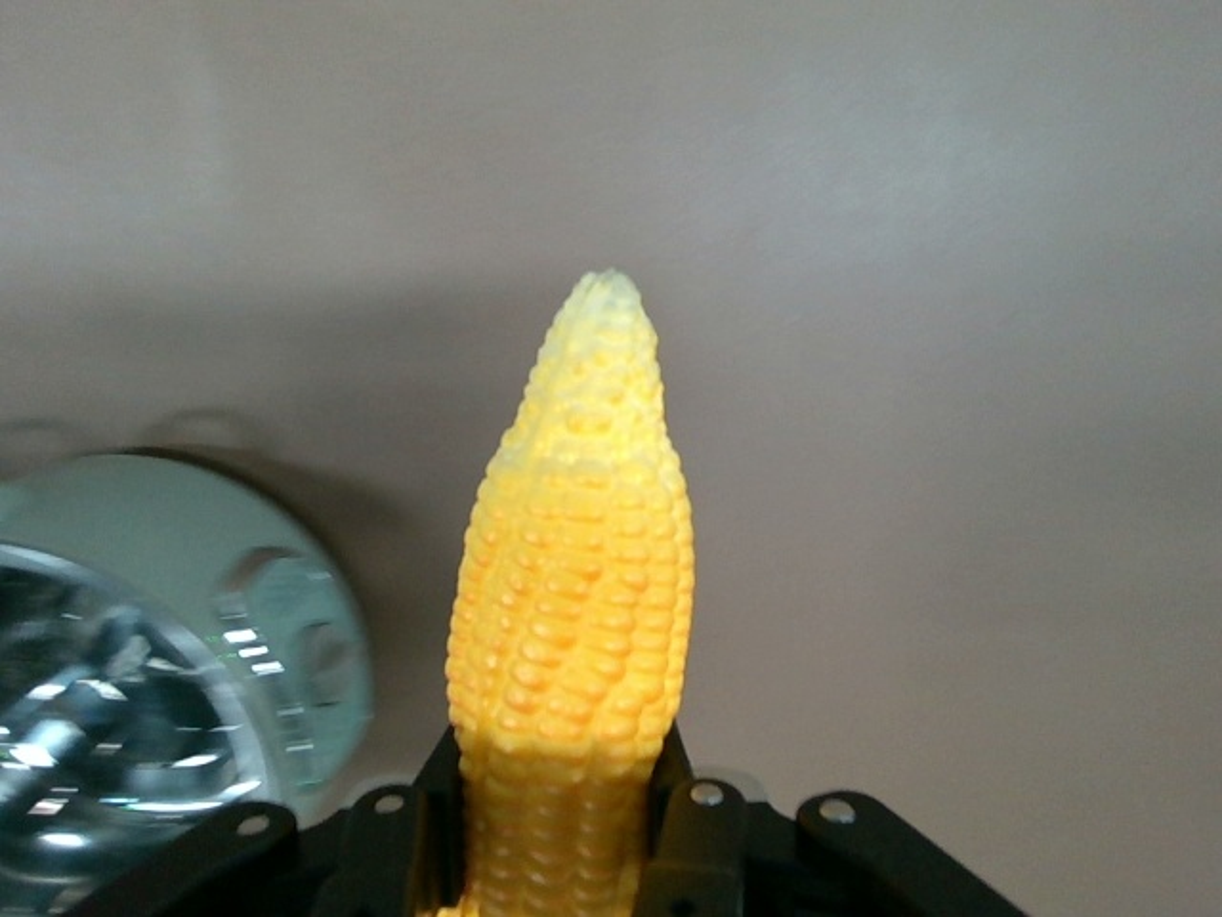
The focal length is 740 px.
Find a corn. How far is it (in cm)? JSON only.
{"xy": [569, 625], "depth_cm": 11.1}
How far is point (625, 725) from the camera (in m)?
0.112
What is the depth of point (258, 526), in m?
0.372
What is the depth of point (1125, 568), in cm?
42.6
